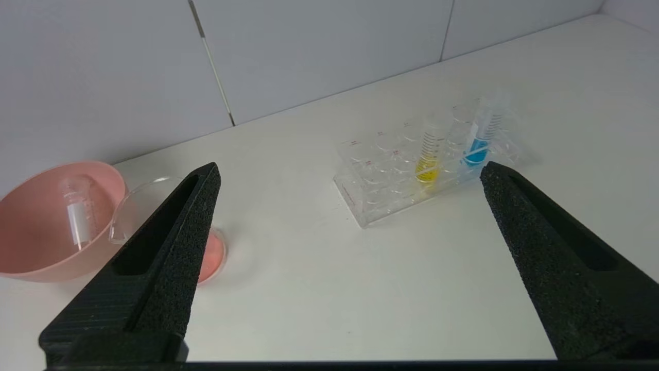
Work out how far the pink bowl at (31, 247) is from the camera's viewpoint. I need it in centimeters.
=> ~38.7 cm
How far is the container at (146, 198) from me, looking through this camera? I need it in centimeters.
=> ~34.6 cm
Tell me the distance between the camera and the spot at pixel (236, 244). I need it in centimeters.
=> ~41.1 cm
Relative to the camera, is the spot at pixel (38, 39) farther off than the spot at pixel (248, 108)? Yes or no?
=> no
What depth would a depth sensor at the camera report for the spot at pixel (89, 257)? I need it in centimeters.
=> ~34.3 cm
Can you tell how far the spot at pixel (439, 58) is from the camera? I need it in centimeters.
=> ~61.4 cm
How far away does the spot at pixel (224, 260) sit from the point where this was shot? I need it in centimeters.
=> ~39.8 cm
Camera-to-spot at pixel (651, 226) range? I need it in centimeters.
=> ~39.0 cm
